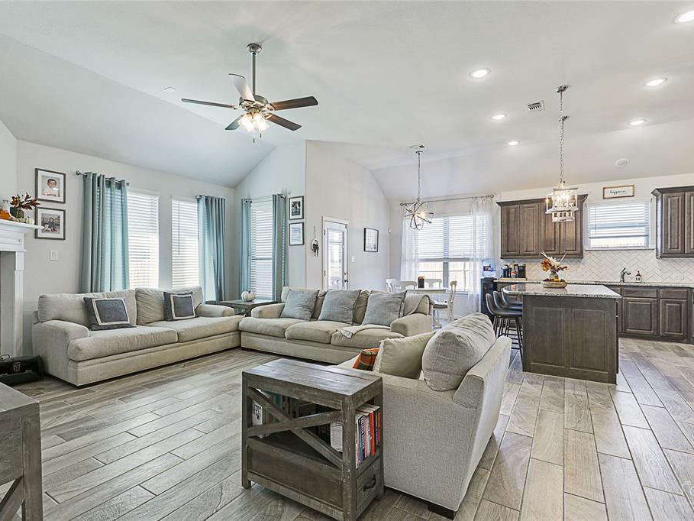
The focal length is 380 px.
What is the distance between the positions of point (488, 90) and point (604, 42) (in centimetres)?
118

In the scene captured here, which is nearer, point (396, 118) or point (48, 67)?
point (48, 67)

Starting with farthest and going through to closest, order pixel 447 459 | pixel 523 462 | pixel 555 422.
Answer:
pixel 555 422 > pixel 523 462 > pixel 447 459

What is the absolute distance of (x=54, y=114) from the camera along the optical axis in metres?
4.33

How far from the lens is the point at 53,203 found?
4.70 metres

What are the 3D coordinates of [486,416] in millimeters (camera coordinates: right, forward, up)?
(797, 2202, -896)

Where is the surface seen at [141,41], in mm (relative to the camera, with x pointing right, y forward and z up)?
(-1847, 3320, 1963)

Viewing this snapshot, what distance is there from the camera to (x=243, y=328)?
548cm

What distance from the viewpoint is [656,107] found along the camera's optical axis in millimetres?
5031

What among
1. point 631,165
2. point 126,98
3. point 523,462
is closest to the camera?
point 523,462

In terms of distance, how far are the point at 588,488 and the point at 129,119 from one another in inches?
232

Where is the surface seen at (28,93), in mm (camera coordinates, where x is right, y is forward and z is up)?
(-3478, 3986, 1820)

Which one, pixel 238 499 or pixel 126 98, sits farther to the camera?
pixel 126 98

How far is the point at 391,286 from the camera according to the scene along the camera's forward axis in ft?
23.3

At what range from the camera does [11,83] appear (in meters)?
3.82

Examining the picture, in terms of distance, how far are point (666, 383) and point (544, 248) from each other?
3.76 metres

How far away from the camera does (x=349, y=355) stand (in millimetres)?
4618

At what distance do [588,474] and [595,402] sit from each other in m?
1.46

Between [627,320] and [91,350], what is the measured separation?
783 centimetres

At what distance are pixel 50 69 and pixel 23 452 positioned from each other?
4219 millimetres

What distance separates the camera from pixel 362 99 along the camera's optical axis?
464cm

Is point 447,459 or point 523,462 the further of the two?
point 523,462

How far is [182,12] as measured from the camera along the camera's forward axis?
2.92 meters
